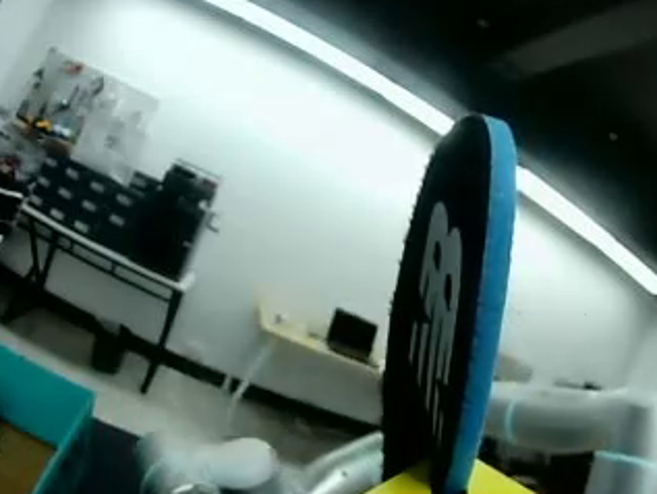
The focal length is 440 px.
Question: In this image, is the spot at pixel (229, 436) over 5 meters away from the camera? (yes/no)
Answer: no

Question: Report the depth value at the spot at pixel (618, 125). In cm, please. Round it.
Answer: 288 centimeters

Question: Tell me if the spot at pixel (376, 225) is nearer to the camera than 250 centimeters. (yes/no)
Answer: no

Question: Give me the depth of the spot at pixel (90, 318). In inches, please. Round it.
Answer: 116 inches

